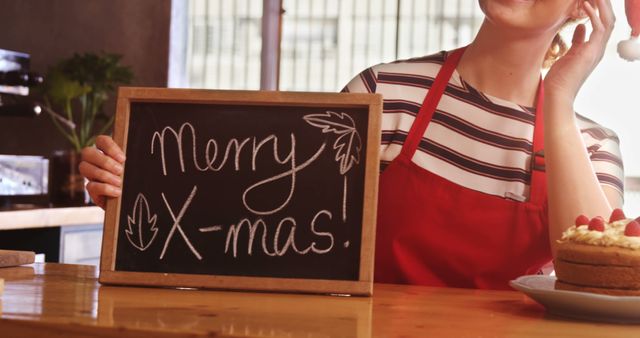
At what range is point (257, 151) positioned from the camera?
1311 mm

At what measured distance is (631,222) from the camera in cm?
129

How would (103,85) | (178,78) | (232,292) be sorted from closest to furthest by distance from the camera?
(232,292) → (103,85) → (178,78)

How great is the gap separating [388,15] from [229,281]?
3759 millimetres

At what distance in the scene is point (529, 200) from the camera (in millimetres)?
1821

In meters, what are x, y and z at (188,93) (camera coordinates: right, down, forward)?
(-0.19, -0.11, 1.32)

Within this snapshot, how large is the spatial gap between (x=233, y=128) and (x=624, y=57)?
89 cm

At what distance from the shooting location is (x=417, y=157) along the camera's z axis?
1860 millimetres

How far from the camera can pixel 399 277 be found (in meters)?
1.82

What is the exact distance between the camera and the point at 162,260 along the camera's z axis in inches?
50.4

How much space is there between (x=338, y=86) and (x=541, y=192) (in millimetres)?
3120

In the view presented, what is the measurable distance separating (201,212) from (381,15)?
3.70 m

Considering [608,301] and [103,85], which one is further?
[103,85]

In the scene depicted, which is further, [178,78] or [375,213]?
[178,78]

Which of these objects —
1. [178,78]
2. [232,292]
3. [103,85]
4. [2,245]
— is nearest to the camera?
[232,292]

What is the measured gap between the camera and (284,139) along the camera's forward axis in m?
1.31

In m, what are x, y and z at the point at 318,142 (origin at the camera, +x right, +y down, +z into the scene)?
(0.00, -0.04, 1.30)

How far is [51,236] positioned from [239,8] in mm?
2164

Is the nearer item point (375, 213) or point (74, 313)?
point (74, 313)

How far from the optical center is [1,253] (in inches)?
58.7

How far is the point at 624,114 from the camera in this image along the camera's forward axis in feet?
15.8

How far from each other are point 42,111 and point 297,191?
2.83m

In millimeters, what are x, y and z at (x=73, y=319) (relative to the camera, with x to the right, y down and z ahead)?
(-269, 164, 1009)
